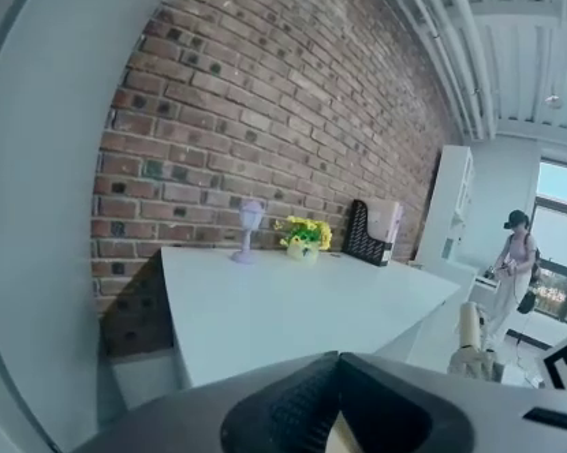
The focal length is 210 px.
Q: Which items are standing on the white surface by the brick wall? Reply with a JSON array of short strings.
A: ["small purple lamp-shaped object", "yellow flowers in a pot", "black file holder with papers or folders in it"]
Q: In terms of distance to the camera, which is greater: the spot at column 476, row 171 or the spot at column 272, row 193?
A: the spot at column 476, row 171
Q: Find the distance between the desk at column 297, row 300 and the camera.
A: roughly 46.8 centimeters
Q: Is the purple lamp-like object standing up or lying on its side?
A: It is standing upright.
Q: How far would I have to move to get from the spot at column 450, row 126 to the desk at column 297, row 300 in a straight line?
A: roughly 285.0 centimeters
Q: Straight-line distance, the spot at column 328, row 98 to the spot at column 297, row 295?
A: roughly 89.1 centimeters
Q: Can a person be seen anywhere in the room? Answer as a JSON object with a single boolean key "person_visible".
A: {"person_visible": true}
